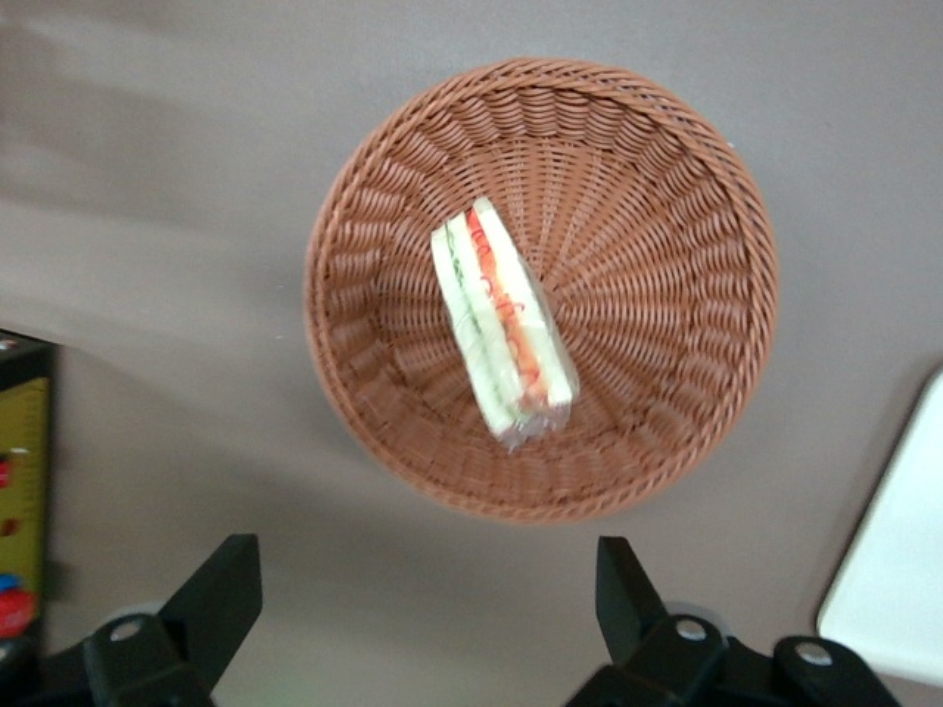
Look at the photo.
1. i wonder if the round reddish-brown wicker basket is wider than 600 mm
no
2. closer one? the round reddish-brown wicker basket / the tray
the round reddish-brown wicker basket
